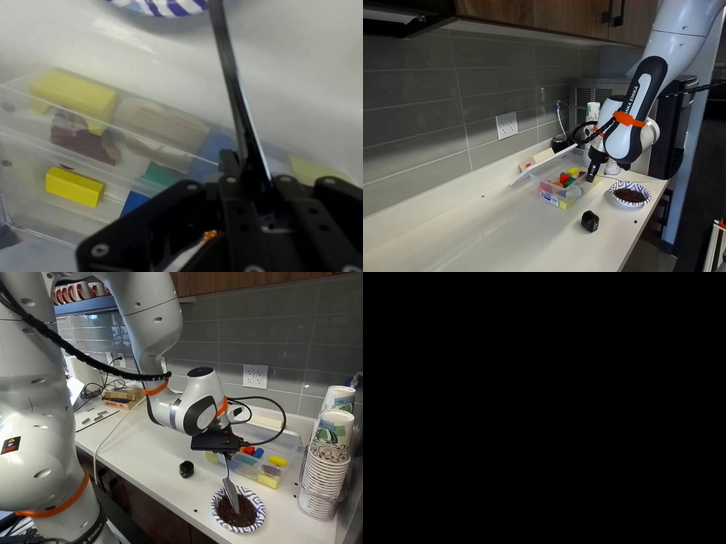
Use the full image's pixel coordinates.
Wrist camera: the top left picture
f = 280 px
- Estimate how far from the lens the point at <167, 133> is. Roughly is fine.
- 25 centimeters.
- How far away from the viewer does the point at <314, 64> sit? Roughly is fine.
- 20 centimeters.
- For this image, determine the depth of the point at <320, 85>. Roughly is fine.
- 21 centimeters.
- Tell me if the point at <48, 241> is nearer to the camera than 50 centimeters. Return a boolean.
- True
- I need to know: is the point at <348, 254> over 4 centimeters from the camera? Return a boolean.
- True
